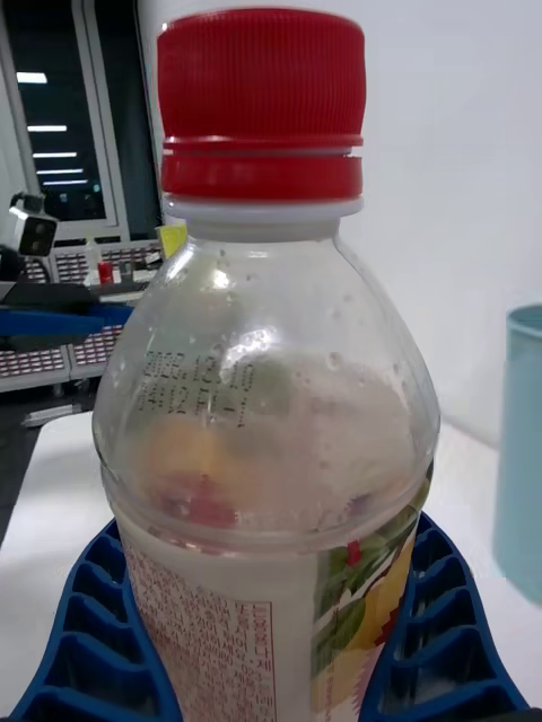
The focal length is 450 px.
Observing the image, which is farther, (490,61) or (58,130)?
(58,130)

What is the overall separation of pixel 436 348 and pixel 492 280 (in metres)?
0.149

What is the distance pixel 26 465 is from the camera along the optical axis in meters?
2.292

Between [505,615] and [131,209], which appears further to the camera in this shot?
[131,209]

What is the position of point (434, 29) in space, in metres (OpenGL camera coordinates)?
(0.219, 0.438, -0.573)

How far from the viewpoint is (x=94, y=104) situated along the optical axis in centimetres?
320.2

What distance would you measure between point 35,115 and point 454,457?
12.084 ft

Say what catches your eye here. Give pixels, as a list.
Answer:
- bottle (265, 450)

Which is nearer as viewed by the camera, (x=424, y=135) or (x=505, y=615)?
(x=505, y=615)

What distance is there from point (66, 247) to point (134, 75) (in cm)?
137.7

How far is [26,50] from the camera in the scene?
3015mm

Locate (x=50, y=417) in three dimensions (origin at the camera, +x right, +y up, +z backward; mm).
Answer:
(-1378, -342, -2816)

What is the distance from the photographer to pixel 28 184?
126.04 inches

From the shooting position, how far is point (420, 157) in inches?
25.22

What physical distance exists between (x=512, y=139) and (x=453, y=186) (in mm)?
101

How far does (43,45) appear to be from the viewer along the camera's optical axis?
3033 mm

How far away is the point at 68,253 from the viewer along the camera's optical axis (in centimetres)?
312.4

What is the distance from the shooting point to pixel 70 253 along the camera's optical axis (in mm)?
3128
